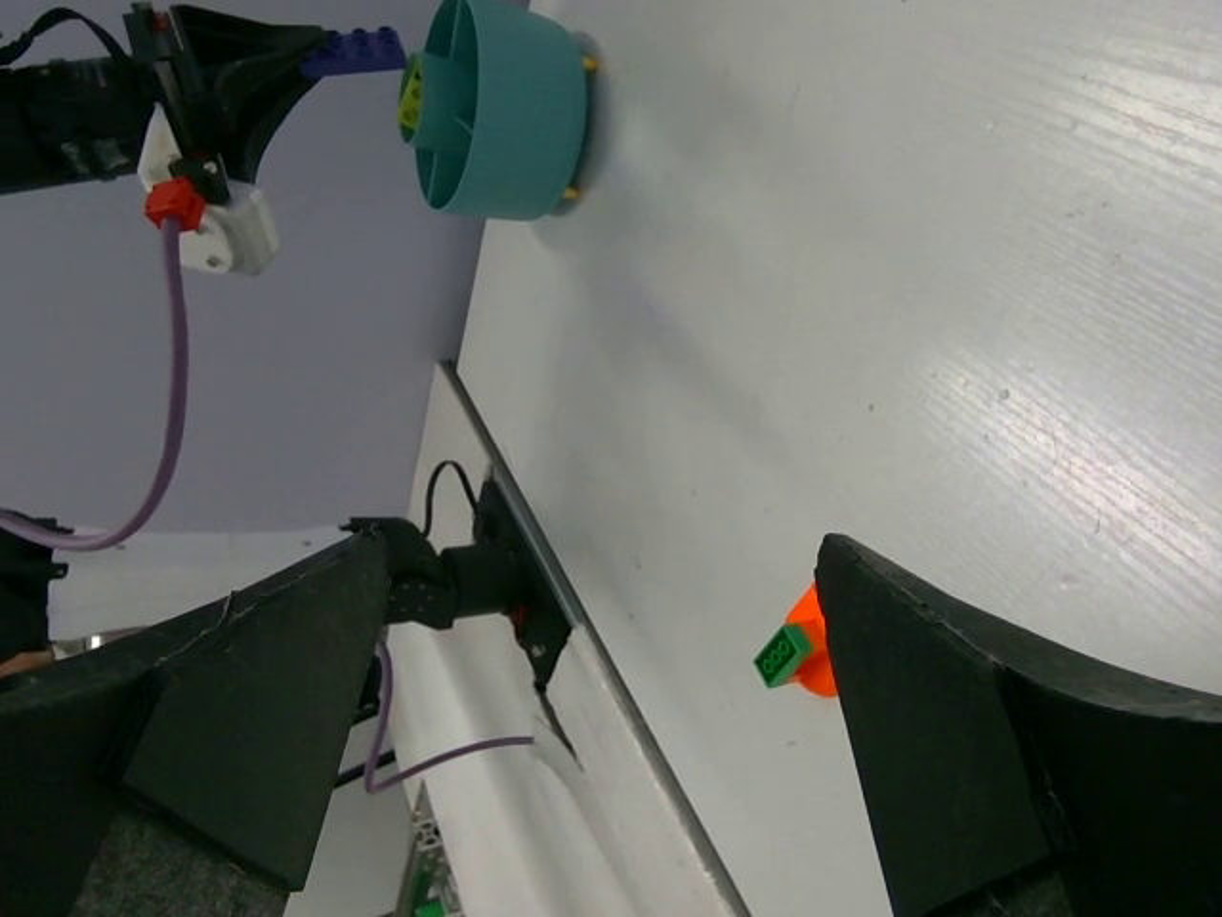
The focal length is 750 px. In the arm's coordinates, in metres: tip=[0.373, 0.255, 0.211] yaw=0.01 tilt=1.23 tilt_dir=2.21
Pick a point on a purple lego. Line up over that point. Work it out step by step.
Purple lego: at (350, 52)
Spot straight below the gripper: (1119, 510)
Error right in the image ≈ -0.350 m
Error up in the image ≈ 0.266 m
Image right, in the arm's axes = (cos(yaw), sin(yaw)) = (cos(0.01), sin(0.01)) = (1.000, 0.010)
Image up, in the arm's axes = (-sin(yaw), cos(yaw)) = (-0.010, 1.000)
Move = error right · image right + error up · image up = -0.350 · (1.000, 0.010) + 0.266 · (-0.010, 1.000) = (-0.353, 0.263) m
New position = tip + move = (0.373, 0.255) + (-0.353, 0.263) = (0.020, 0.518) m
Length of the move = √((-0.353)² + 0.263²) = 0.440 m
Already lined up (within 0.02 m)? 0.440 ≥ 0.02, so no
